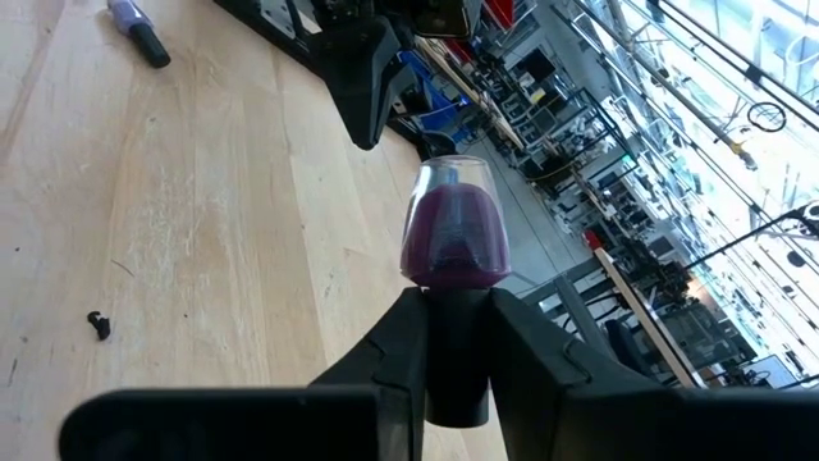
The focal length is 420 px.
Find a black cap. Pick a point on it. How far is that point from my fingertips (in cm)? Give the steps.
Where the fingertips would meet: at (453, 303), depth ≈ 10.9 cm
Black cap: at (141, 32), depth ≈ 32.0 cm
Ahead = object depth − fingertip depth = 32.0 − 10.9 = 21.1 cm
Right of the fingertips ≈ -22.3 cm
Down from the fingertips ≈ -17.5 cm
Total distance = √(ahead² + right² + down²) = √(21.1² + (-22.3)² + (-17.5)²) = 35.3 cm
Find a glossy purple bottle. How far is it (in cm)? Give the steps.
Position in the image: (456, 245)
Edges: (455, 156), (455, 288)
Span in pixels = 288 − 156 = 132 px
Actual span ≈ 3.2 cm
Depth = focal length × actual span / span in pixels = 420 × 3.2 / 132 = 10.2 cm
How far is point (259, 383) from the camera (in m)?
0.24
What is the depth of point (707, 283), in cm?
401.8
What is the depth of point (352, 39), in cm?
26.2
